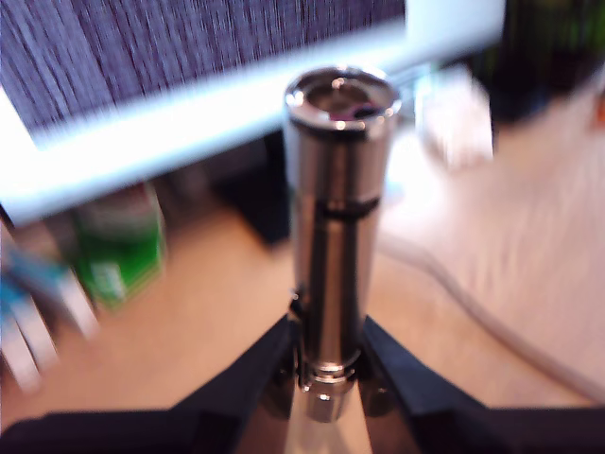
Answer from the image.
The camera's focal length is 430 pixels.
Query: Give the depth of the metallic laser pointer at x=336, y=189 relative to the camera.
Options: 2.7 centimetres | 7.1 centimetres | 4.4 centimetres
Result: 7.1 centimetres
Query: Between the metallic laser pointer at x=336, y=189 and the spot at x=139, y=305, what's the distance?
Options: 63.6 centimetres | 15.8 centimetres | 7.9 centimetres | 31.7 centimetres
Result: 31.7 centimetres
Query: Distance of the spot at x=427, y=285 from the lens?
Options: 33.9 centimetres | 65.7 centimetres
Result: 33.9 centimetres
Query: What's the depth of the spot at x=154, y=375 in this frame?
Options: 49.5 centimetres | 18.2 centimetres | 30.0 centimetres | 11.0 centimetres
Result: 30.0 centimetres
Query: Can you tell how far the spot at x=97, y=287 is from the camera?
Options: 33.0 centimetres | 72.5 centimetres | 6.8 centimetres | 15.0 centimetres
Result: 33.0 centimetres
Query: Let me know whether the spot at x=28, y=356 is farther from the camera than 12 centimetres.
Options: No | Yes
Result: Yes
